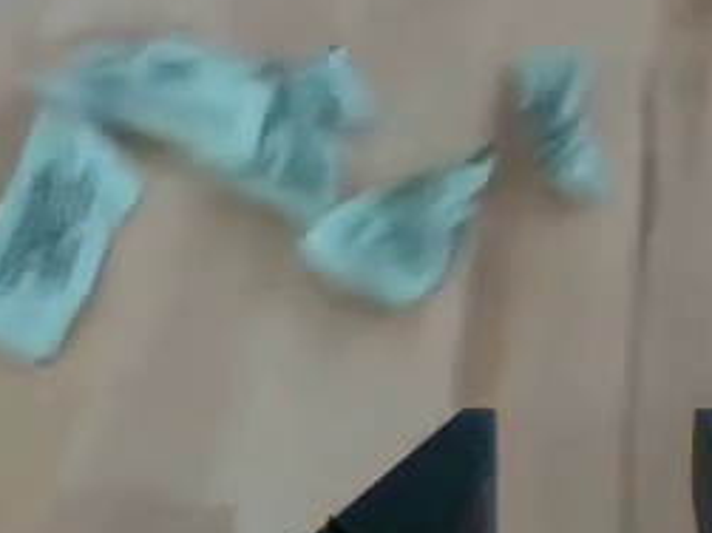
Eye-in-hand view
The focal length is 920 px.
If I'm looking through this camera, how far away is the surface at x=631, y=511?
(a) 0.21 m
(b) 0.10 m
(c) 0.04 m
a
depth of the surface at x=333, y=503
(a) 0.39 m
(b) 0.22 m
b
i need the depth for the surface at x=455, y=358
(a) 0.14 m
(b) 0.23 m
b
How much distance separates the camera from the surface at x=60, y=429?
(a) 0.45 m
(b) 0.32 m
(c) 0.23 m
(d) 0.63 m
c
